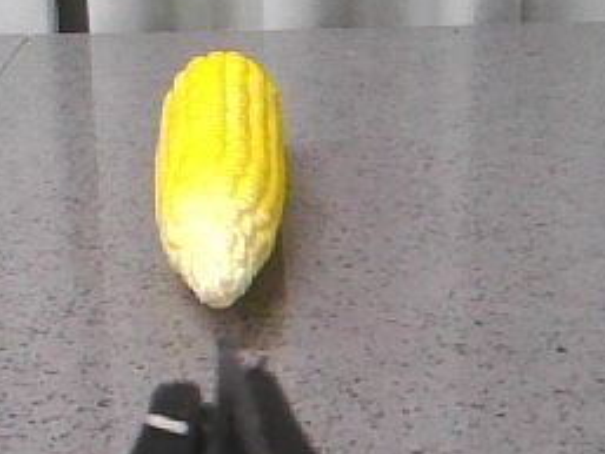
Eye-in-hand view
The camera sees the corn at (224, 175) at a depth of 38.1 centimetres.
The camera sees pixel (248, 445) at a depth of 9.8 centimetres.
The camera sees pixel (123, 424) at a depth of 31.7 centimetres.
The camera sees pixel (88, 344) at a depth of 35.8 centimetres.
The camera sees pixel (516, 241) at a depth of 43.2 centimetres.
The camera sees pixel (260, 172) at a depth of 39.2 centimetres.
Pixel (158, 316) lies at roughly 37.5 centimetres from the camera.
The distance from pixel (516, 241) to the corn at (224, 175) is 11.7 centimetres.
